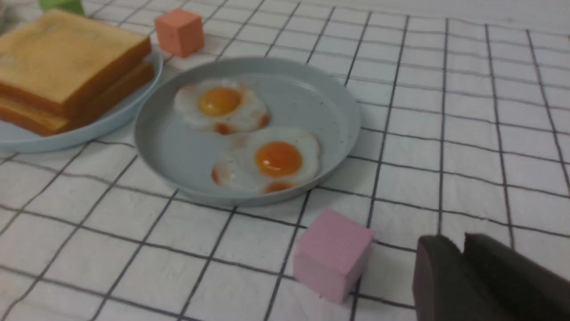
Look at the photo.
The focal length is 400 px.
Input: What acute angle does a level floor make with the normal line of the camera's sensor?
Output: approximately 44°
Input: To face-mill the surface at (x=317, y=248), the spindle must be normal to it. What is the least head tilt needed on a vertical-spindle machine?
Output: approximately 4°
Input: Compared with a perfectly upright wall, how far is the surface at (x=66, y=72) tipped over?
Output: approximately 86°
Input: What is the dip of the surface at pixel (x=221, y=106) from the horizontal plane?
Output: approximately 14°
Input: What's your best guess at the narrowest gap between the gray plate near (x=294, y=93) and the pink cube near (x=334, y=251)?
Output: approximately 4.1 cm
